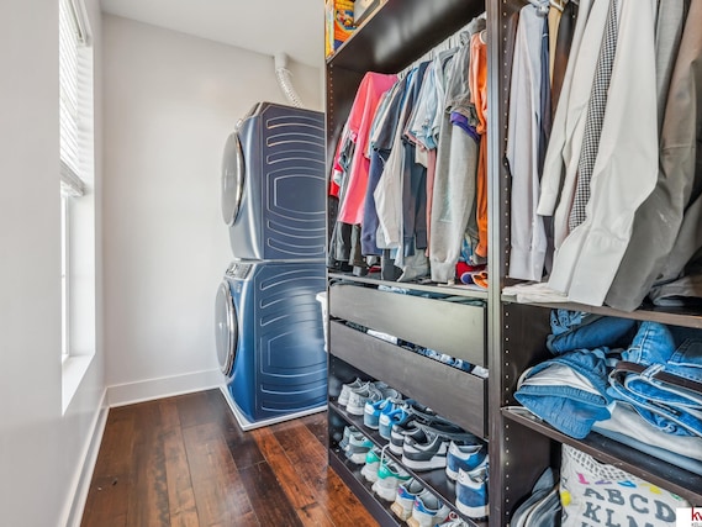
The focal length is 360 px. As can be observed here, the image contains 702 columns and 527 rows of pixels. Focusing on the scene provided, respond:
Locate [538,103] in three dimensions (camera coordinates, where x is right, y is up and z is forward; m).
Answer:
(0.43, 0.37, 0.83)

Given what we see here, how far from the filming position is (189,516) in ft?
4.59

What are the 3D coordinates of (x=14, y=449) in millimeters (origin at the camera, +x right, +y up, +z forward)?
(-759, -420, 814)

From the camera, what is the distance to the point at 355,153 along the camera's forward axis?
1.40 meters

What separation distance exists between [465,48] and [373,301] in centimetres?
86

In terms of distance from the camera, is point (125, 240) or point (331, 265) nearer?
point (331, 265)

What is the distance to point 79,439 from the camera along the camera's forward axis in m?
1.52

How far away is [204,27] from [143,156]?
100 centimetres

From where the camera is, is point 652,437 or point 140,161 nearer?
point 652,437

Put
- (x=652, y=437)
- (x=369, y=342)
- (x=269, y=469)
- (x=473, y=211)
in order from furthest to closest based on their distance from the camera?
1. (x=269, y=469)
2. (x=369, y=342)
3. (x=473, y=211)
4. (x=652, y=437)

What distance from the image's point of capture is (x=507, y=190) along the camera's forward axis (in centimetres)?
88

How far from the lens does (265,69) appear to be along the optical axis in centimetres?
285

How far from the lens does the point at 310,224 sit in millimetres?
2200

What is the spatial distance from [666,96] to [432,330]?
73cm

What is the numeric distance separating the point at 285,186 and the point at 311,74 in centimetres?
150

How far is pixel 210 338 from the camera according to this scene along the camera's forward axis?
2687 millimetres

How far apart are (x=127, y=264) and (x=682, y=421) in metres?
2.78

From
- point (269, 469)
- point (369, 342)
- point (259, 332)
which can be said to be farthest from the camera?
point (259, 332)

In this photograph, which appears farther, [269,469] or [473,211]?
[269,469]

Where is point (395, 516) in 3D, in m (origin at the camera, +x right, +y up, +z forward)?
(0.16, -0.92, 1.30)

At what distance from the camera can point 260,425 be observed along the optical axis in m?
2.08

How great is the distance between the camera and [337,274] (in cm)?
160

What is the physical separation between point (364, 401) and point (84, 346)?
4.85 ft
